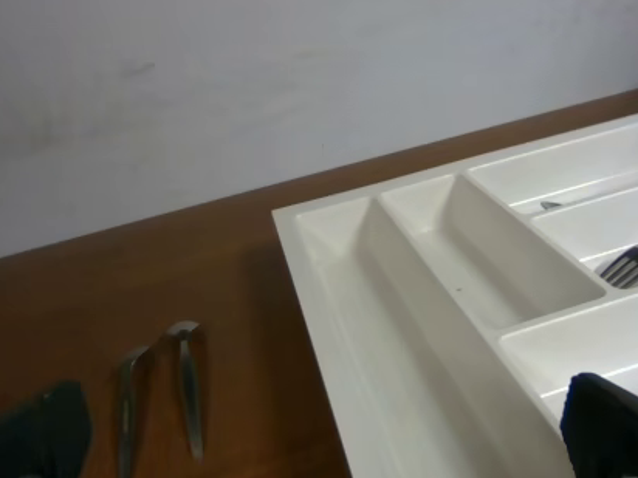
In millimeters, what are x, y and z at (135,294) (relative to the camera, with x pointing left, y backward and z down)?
(171, -473, 52)

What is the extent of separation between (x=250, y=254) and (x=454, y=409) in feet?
0.863

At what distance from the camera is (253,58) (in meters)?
0.562

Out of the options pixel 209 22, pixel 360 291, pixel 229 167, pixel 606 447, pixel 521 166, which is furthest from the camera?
pixel 229 167

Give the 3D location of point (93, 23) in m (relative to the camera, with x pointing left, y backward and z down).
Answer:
(0.232, -0.513, -0.222)

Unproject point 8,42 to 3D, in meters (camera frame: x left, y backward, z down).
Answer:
(0.313, -0.504, -0.198)

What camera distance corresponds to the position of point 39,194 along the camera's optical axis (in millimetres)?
577

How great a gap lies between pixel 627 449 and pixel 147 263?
0.495 meters

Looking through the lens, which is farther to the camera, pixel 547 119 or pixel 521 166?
pixel 547 119

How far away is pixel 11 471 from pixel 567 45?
73.3 centimetres

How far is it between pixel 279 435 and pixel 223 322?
0.129 metres

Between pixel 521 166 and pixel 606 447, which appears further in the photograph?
pixel 521 166

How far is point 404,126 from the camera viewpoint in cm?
63.8

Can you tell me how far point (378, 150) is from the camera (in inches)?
25.42

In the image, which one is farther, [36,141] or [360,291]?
[36,141]

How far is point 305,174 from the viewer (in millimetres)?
639

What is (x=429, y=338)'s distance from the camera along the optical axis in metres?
0.347

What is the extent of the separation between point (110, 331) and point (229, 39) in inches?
12.99

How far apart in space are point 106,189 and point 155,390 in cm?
31.4

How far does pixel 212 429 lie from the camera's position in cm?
32.1

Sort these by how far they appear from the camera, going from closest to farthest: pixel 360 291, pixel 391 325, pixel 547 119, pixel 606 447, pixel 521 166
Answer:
1. pixel 606 447
2. pixel 391 325
3. pixel 360 291
4. pixel 521 166
5. pixel 547 119

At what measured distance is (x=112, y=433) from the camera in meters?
0.334

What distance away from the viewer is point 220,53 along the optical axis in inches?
21.75
